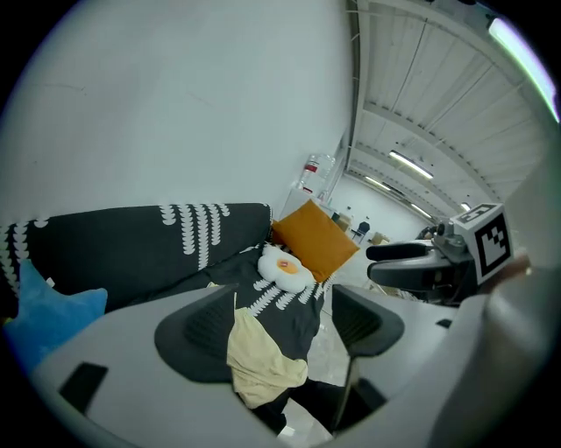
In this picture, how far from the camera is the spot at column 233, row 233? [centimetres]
66.6
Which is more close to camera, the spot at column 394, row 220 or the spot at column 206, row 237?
spot at column 206, row 237
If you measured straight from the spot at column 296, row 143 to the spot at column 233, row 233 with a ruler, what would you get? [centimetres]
85.6
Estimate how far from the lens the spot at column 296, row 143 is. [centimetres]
98.1
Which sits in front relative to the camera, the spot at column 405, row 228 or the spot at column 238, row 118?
spot at column 238, row 118
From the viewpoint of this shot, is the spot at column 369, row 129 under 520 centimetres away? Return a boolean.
True
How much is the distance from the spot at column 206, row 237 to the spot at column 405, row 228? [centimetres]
623.0
